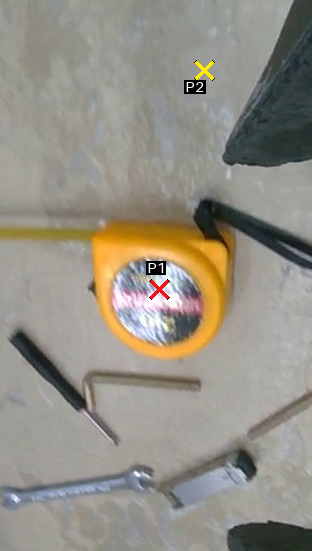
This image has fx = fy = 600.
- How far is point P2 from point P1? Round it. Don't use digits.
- Eight centimetres
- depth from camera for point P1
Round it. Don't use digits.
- Twenty-five centimetres
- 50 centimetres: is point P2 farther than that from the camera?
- No
